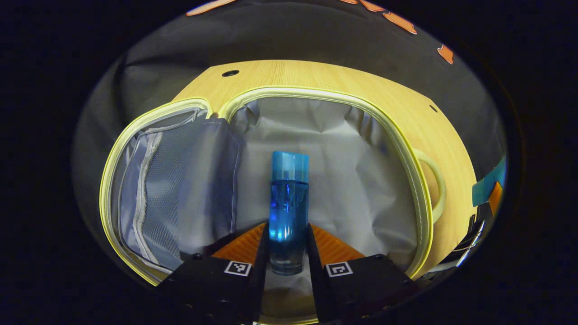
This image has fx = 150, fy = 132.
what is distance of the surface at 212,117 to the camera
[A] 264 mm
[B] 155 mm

[B] 155 mm

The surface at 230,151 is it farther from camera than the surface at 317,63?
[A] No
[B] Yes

[A] No

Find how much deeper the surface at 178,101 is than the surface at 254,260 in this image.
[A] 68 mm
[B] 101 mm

[B] 101 mm

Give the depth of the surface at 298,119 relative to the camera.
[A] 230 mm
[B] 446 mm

[A] 230 mm

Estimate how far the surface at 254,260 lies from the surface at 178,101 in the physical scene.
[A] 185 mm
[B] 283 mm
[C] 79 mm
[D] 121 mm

[B] 283 mm

